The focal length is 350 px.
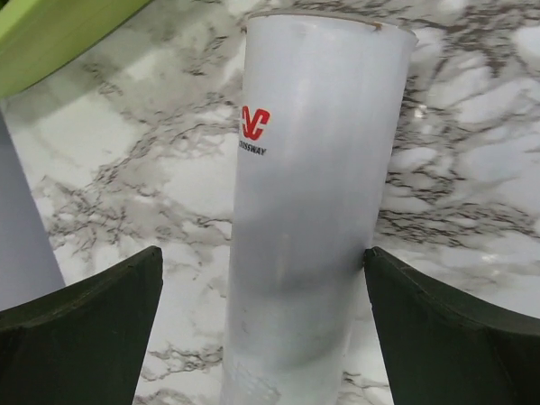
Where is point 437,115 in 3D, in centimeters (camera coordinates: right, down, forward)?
(7.8, -4.0, 16.1)

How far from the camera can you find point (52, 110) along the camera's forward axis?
11.07 inches

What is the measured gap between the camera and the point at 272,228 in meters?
0.132

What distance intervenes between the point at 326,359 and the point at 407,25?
0.154m

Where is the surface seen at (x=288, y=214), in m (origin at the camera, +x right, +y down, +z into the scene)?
(0.007, 0.004, 0.128)

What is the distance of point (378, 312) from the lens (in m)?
0.129

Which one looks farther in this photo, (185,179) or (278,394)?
(185,179)

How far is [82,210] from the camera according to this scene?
0.291m

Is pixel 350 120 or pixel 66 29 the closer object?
pixel 350 120

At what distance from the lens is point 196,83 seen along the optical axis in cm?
21.6

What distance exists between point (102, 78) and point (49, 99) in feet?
0.207

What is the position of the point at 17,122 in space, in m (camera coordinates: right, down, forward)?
(-0.215, -0.068, 0.304)

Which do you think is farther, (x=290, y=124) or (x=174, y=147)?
(x=174, y=147)

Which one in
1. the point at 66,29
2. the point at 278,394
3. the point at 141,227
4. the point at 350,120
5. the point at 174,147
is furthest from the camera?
the point at 141,227

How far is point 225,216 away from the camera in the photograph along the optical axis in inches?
8.97

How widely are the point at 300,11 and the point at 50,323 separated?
0.565 feet

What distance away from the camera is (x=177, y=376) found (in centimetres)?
28.5

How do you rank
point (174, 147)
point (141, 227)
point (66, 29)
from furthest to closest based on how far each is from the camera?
point (141, 227)
point (174, 147)
point (66, 29)

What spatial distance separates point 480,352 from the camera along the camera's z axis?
0.063 m

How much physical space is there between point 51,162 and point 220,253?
0.567 ft

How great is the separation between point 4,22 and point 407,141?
0.191m

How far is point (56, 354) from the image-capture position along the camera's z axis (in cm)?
7.9

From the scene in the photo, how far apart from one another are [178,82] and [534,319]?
212 mm
